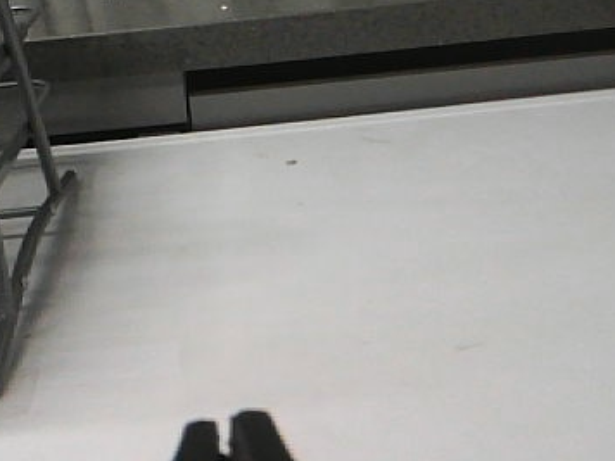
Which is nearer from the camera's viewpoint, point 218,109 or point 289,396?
point 289,396

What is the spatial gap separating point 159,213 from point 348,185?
0.139 meters

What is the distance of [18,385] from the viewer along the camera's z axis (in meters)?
0.430

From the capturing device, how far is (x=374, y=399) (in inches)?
16.12

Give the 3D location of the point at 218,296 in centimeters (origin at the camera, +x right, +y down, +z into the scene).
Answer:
(-5.3, 3.9, 50.1)

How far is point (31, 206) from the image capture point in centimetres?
58.7

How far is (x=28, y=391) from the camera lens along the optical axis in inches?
16.79

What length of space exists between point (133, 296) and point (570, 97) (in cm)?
43.8

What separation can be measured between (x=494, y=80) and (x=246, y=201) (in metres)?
0.269

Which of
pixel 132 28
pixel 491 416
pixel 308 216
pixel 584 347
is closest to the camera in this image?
pixel 491 416

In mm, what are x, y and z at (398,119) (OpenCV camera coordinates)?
(76, -94, 736)

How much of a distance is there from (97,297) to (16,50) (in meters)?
0.168

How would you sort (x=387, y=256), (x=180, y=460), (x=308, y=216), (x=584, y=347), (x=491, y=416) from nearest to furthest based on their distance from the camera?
(x=180, y=460), (x=491, y=416), (x=584, y=347), (x=387, y=256), (x=308, y=216)

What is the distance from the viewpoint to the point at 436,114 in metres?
0.743

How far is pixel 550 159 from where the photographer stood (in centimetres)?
64.7

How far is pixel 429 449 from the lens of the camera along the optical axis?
1.241ft

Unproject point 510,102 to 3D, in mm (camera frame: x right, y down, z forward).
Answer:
(171, -109, 753)

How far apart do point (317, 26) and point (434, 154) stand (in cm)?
14.9

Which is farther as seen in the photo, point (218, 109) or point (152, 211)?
point (218, 109)

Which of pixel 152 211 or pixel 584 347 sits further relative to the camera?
pixel 152 211

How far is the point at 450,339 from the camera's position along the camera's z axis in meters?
0.451

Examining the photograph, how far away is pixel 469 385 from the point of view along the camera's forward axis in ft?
1.364

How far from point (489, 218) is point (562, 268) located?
2.87 inches
